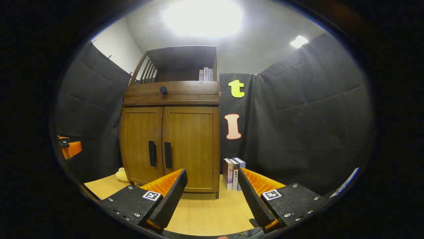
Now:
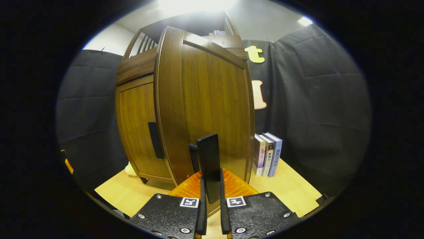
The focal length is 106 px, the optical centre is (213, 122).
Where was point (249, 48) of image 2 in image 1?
[233, 83]
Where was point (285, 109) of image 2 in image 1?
[256, 138]
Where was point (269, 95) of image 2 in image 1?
[244, 127]
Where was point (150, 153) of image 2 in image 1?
[145, 164]
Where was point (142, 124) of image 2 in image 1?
[143, 141]
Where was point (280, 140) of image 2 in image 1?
[243, 162]
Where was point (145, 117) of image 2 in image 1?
[146, 136]
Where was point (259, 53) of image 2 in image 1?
[240, 88]
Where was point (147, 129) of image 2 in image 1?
[146, 145]
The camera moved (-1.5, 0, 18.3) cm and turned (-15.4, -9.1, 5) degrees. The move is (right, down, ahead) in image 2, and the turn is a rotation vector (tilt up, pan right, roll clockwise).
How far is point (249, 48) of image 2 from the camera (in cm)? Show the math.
In image 1: (233, 83)
Lens distortion: too large to triangulate
Estimated depth: about 84.7 cm
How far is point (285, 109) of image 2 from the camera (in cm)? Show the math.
In image 1: (256, 138)
Lens distortion: too large to triangulate
Estimated depth: about 75.3 cm
